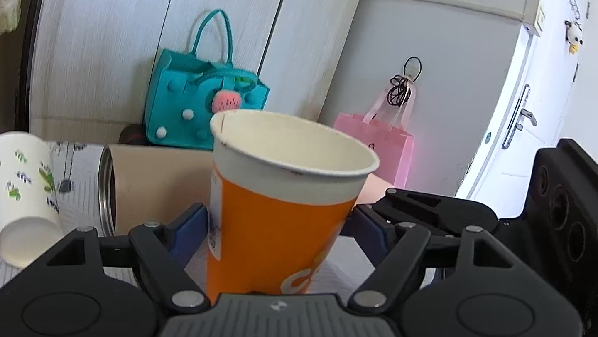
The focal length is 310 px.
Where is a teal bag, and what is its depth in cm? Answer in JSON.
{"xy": [184, 87], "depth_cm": 68.0}
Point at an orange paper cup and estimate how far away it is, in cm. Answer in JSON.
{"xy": [287, 181], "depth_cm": 11.8}
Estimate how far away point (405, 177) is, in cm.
88.4
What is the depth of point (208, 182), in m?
0.226
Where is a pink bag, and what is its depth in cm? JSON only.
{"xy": [391, 141], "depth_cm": 88.3}
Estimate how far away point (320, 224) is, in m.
0.128
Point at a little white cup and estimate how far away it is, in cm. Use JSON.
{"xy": [13, 169], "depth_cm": 14.9}
